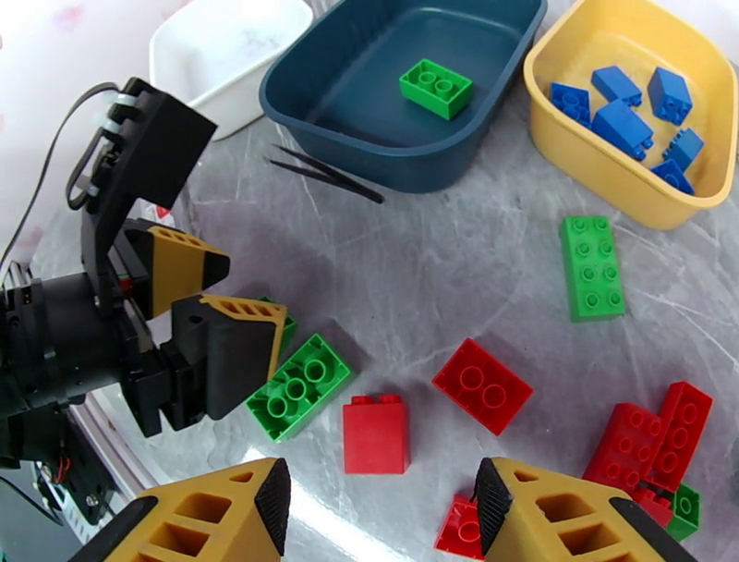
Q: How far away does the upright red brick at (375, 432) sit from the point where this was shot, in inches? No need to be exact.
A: 8 in.
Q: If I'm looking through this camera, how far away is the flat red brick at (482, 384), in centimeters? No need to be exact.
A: 20 cm.
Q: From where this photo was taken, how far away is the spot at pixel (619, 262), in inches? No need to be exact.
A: 9 in.
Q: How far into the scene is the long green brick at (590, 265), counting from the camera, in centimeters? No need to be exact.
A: 21 cm.
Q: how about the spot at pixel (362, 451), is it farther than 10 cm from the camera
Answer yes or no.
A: Yes.
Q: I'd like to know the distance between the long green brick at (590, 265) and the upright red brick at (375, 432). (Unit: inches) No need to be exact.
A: 6 in.
